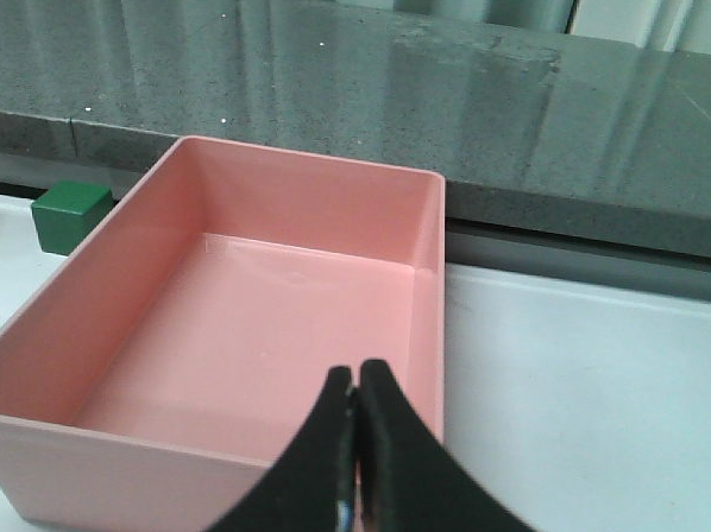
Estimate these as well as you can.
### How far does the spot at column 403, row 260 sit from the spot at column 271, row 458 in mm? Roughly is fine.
Approximately 252 mm

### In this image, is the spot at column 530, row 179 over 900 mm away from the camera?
Nope

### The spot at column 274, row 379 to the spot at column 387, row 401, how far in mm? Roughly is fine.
Approximately 354 mm

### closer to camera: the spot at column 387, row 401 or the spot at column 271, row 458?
The spot at column 387, row 401

